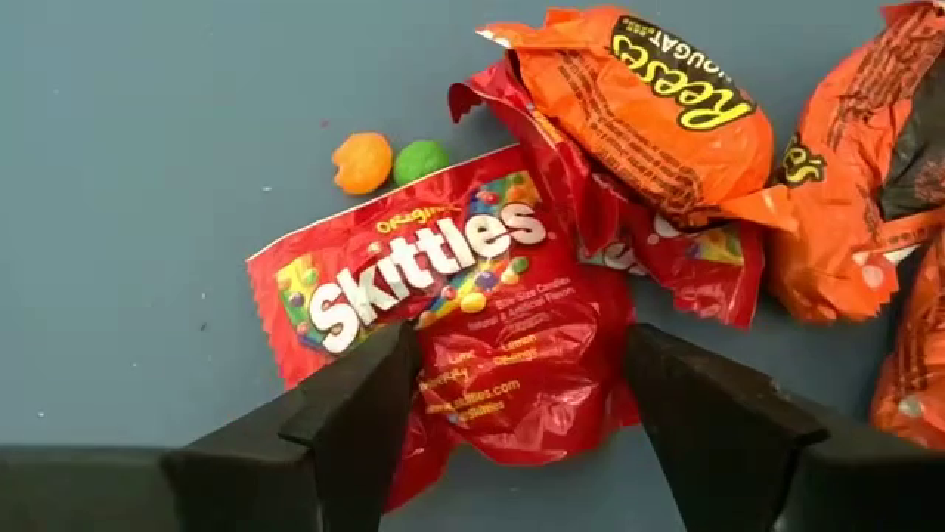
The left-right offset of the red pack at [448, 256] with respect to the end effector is 0.016 metres to the left.
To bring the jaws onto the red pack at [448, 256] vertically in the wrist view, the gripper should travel 0.025 metres up.
